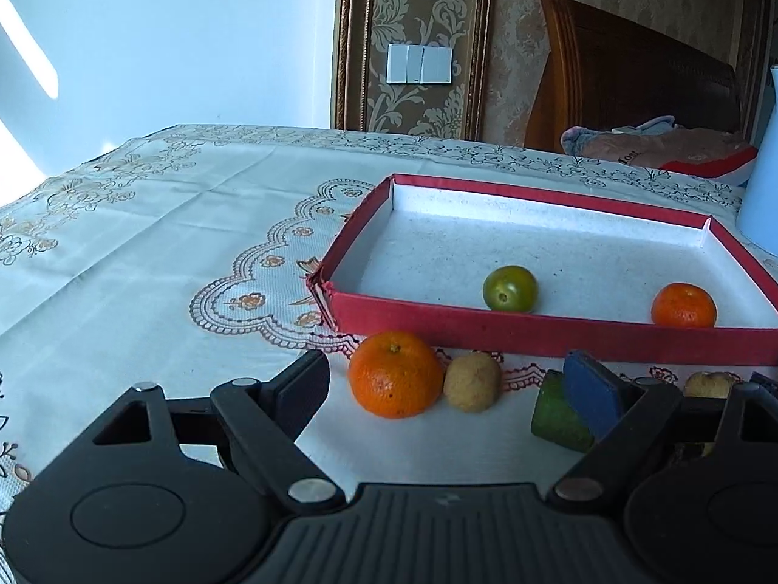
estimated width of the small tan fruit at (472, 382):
2.8 centimetres.
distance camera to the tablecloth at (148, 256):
30.1 centimetres.
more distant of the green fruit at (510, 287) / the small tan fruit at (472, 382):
The green fruit.
